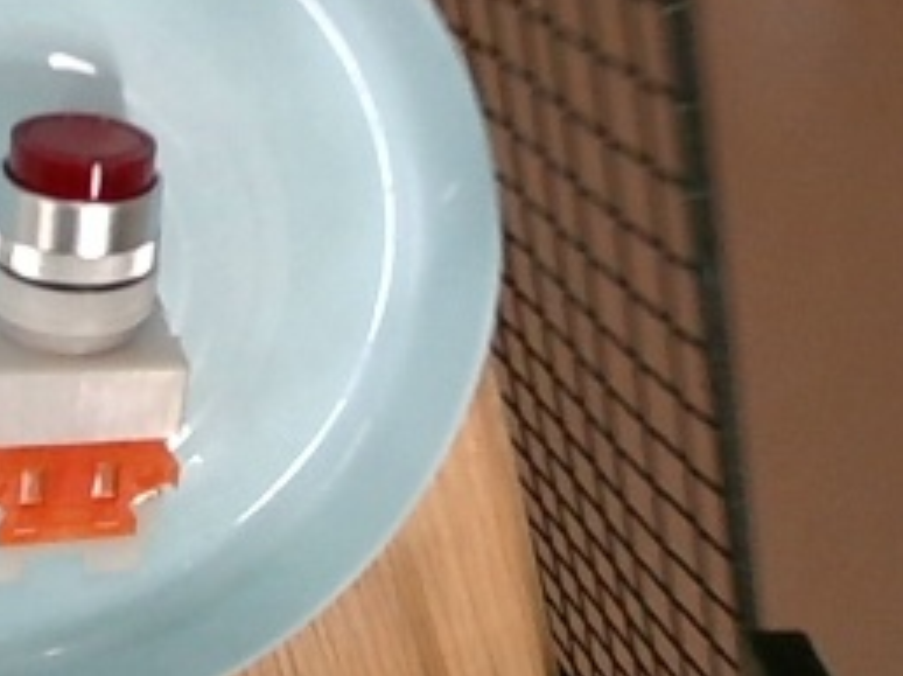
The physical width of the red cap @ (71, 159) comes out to 2.3 centimeters.
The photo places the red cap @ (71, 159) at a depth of 21.6 centimeters.
